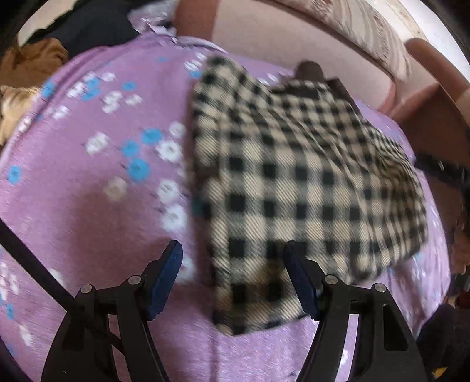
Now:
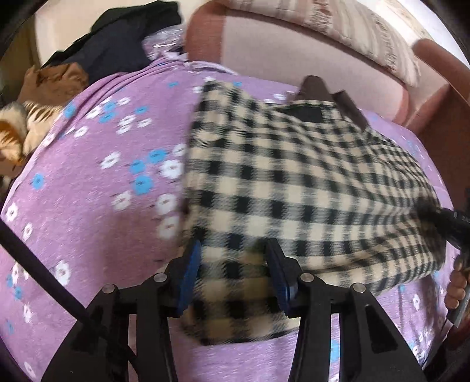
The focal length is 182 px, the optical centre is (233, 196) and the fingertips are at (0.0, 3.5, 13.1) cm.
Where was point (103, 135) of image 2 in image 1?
[88, 114]
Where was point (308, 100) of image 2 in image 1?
[305, 85]
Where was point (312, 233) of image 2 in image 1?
[320, 223]
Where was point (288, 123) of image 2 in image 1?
[288, 107]
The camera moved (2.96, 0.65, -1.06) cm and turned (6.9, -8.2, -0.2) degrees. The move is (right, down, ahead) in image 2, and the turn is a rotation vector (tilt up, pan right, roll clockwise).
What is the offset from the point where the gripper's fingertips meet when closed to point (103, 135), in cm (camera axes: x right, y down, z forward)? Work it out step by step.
Same point in image 1: (88, 114)
Lens distortion: too large to triangulate
Depth: about 19.5 cm
Right of the camera: about -18.2 cm
Down from the camera: about -8.6 cm
From the fingertips = (right, down, depth) - fingertips = (-18.2, -8.6, 19.5) - (0.0, 3.5, 13.1) = (-18.2, -12.1, 6.4) cm
Between the fingers? no
